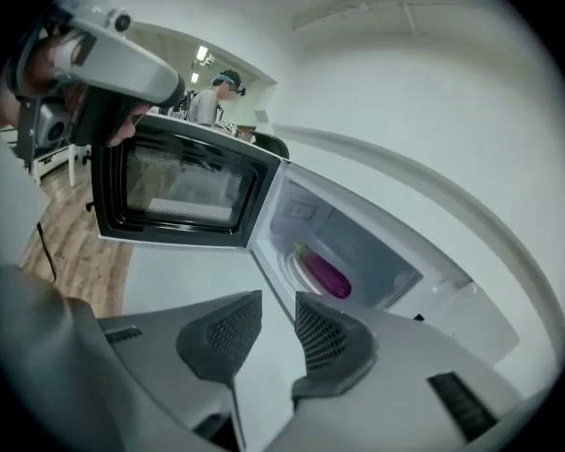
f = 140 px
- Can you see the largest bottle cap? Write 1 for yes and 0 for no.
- 0
- So how far away from us is the purple eggplant at 325,275 in this picture? If it isn't there, say 'null'.
- About 11.6 inches.
